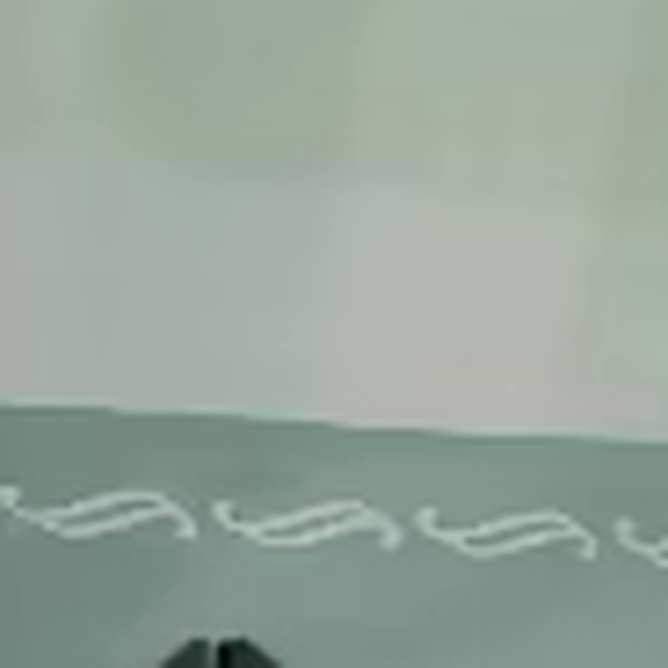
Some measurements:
What's the range from the camera to the spot at pixel (323, 308)?
Answer: 11.4 inches
What distance separates the spot at pixel (439, 417) from the spot at pixel (243, 475)?
Answer: 1.5 inches
Camera-to-spot at pixel (337, 243) range?
Answer: 11.3 inches
What is the distance between the camera and the spot at pixel (439, 417)?
Answer: 11.9 inches
Estimate the camera's range to the spot at pixel (664, 214).
Answer: 11.6 inches
Can you tell how far the spot at pixel (272, 279) is from the camera?
Answer: 11.3 inches
Looking at this photo, what's the depth of the spot at pixel (664, 337)?
Answer: 12.1 inches
Is the spot at pixel (243, 475) in excess of 20 inches from the lens?
Answer: no
